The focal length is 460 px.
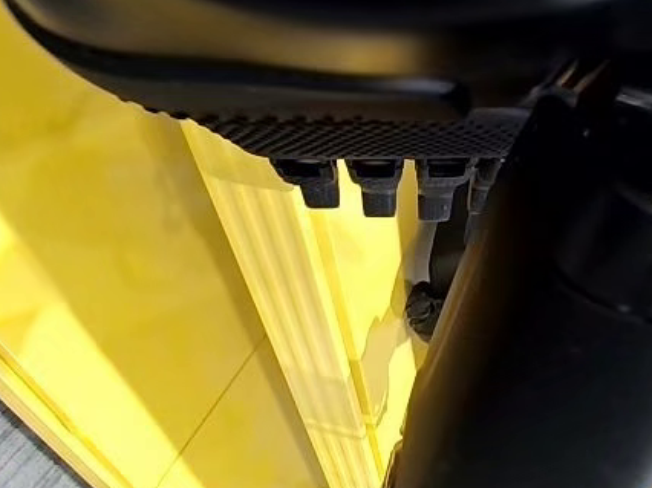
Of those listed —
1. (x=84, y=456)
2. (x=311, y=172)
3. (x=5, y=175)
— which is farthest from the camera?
(x=84, y=456)

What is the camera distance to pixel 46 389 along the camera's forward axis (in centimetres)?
58.9

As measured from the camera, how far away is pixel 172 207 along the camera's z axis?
0.731 metres

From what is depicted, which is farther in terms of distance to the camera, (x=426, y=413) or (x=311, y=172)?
(x=311, y=172)

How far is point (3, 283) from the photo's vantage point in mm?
544

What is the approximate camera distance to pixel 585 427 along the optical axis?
0.055m

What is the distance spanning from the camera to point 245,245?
0.244 meters

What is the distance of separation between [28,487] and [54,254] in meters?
0.429

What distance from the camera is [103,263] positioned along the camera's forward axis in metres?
0.640

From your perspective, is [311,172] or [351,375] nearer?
[311,172]

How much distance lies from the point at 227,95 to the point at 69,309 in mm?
617

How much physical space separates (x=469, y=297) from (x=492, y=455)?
2.4 cm

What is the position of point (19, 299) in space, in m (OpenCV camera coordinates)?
(-0.316, 0.058, 0.557)

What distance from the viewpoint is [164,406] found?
73.8 cm

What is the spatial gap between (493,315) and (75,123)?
2.090 ft

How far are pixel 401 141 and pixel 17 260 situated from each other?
1.878 feet

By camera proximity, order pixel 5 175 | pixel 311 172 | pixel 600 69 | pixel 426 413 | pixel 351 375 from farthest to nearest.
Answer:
pixel 5 175, pixel 351 375, pixel 311 172, pixel 426 413, pixel 600 69

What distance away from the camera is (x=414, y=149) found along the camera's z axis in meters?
0.090

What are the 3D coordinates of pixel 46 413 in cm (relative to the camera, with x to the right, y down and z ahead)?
(-31.1, 19.4, 59.5)

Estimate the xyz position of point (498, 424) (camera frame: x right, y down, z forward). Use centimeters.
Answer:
(2.4, 2.5, 6.2)

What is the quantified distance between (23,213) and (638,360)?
617 millimetres

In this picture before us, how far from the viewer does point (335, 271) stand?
0.825 ft

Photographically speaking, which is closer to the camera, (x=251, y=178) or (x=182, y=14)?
(x=182, y=14)
